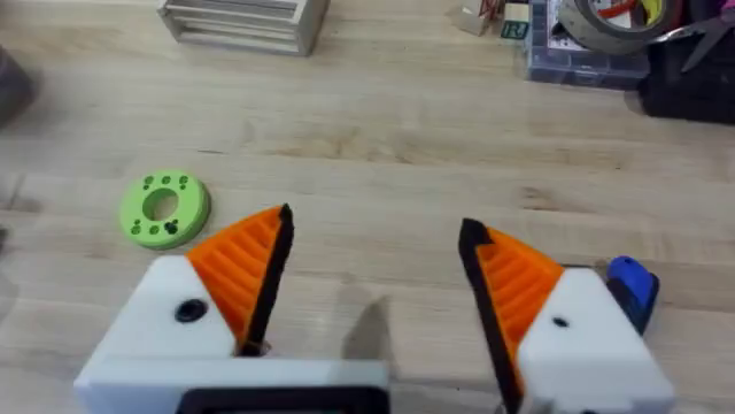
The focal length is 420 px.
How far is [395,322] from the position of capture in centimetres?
40.0

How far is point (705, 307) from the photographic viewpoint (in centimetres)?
39.3

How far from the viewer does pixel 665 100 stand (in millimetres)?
453

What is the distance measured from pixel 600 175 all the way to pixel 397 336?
0.28 m

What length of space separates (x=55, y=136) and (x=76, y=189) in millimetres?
86

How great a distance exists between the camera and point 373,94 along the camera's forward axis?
51.0 cm

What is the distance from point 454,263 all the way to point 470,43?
29.3 cm

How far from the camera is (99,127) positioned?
50.8 centimetres

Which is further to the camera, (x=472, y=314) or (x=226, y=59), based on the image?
(x=226, y=59)

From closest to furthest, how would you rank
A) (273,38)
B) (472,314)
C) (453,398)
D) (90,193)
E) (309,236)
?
(453,398)
(472,314)
(309,236)
(90,193)
(273,38)

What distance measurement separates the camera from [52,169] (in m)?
0.49

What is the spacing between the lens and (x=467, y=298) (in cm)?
40.6

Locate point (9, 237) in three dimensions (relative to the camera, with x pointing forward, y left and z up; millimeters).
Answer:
(452, 391, -40)

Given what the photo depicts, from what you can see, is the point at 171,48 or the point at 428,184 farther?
the point at 171,48

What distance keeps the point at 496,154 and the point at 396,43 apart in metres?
0.20

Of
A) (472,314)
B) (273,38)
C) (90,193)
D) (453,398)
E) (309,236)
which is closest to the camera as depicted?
(453,398)

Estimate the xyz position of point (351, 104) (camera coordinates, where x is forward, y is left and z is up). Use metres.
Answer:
(0.506, 0.025, 0.116)

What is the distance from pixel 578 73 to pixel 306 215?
346 mm

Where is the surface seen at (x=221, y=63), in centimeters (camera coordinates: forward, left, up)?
(54.1, 19.5, 17.6)

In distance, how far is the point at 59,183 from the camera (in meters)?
0.48

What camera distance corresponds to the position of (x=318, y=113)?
503 millimetres

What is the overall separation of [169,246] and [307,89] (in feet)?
0.79
